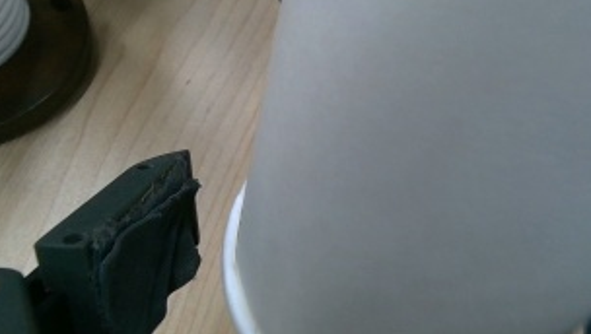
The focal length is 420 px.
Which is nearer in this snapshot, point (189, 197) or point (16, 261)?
point (189, 197)

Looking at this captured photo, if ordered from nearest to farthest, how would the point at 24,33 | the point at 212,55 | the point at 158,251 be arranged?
the point at 158,251, the point at 24,33, the point at 212,55

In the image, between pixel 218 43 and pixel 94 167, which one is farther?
pixel 218 43

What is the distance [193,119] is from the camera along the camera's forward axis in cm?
19.9

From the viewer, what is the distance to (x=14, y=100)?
17.3 cm

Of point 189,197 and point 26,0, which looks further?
point 26,0

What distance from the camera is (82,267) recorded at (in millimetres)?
65

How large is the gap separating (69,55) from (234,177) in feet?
0.283

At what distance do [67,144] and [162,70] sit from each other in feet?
0.175

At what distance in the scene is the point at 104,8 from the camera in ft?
0.700

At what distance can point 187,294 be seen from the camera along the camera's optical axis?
0.167m

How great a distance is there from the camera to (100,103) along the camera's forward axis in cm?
19.2

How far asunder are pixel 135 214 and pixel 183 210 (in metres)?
0.012

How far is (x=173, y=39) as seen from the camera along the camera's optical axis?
215 millimetres

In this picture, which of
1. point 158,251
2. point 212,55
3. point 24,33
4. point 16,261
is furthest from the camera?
point 212,55

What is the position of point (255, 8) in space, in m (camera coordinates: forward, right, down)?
(0.235, -0.021, -0.088)

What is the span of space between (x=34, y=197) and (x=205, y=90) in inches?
3.26

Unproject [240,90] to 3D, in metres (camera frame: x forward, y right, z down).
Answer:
(0.211, -0.027, -0.038)

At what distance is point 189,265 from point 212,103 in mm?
127

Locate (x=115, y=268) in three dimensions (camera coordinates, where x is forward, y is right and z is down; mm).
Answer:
(69, -28, 16)

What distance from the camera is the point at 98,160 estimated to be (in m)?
0.182

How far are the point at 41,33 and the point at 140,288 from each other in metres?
0.158

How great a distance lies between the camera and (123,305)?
0.071 meters
